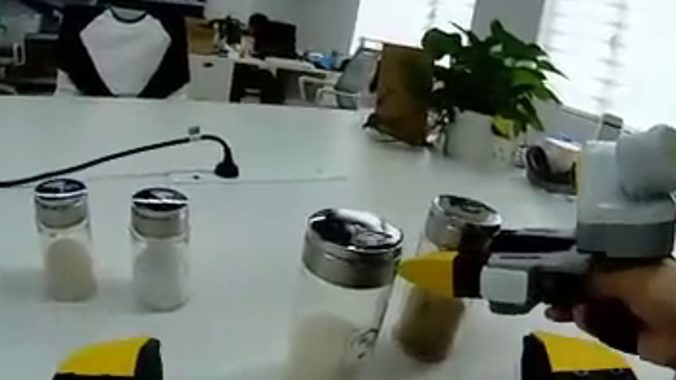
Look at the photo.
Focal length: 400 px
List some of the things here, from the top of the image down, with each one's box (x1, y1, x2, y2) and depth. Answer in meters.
green potted plant: [422, 19, 563, 163]; 0.922 m
computer monitor: [252, 19, 298, 59]; 3.317 m
glass shaker jar: [35, 178, 96, 301]; 0.232 m
glass shaker jar: [131, 188, 190, 311]; 0.256 m
glass shaker jar: [394, 194, 501, 363]; 0.280 m

